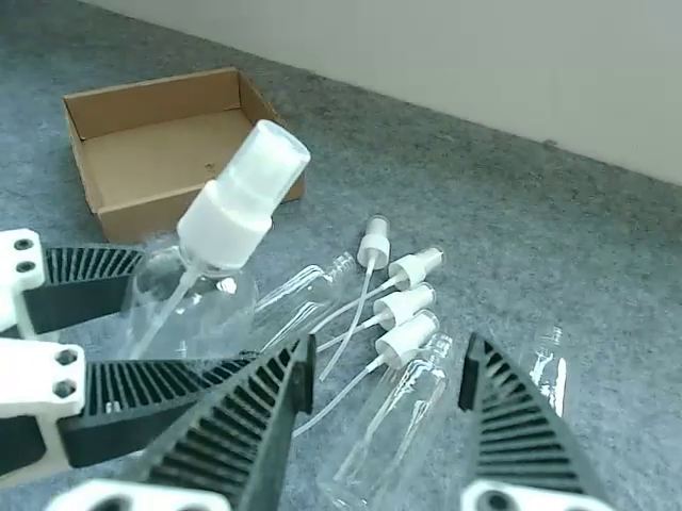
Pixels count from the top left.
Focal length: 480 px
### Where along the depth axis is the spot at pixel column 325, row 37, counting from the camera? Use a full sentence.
Relative to the camera, the spot at pixel column 325, row 37 sits at a depth of 50.1 centimetres.

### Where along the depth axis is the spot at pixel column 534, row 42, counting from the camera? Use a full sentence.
Relative to the camera, the spot at pixel column 534, row 42 sits at a depth of 42.6 centimetres.

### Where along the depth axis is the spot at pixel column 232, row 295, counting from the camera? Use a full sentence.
Relative to the camera, the spot at pixel column 232, row 295 sits at a depth of 15.4 centimetres.

